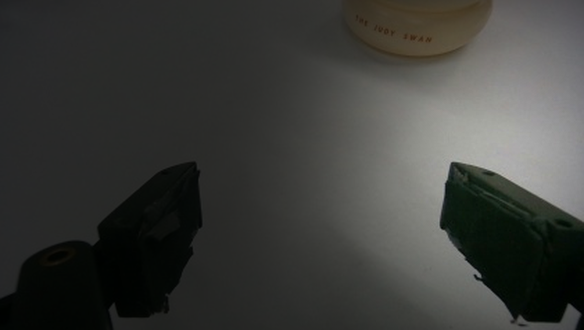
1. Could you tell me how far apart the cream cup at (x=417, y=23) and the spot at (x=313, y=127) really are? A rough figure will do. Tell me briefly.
Somewhere around 89 mm.
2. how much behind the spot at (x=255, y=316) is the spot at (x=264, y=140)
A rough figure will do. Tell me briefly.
51 mm more distance.
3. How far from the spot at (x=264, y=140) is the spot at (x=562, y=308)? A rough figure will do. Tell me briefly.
Somewhere around 140 mm.
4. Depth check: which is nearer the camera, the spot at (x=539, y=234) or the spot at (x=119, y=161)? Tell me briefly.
Should be the spot at (x=539, y=234).
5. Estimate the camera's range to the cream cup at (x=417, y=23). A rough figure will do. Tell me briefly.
About 183 mm.
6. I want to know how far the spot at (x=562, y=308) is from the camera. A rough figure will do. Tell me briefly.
Depth: 66 mm.
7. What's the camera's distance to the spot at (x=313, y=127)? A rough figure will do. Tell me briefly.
179 mm from the camera.
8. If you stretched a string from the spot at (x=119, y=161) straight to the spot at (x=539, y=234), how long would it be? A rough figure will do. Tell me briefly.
approx 188 mm
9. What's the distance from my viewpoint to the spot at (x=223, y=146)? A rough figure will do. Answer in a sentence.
The camera is 174 mm from the spot at (x=223, y=146).
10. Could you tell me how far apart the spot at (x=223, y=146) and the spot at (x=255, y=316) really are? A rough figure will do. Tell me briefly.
About 93 mm.
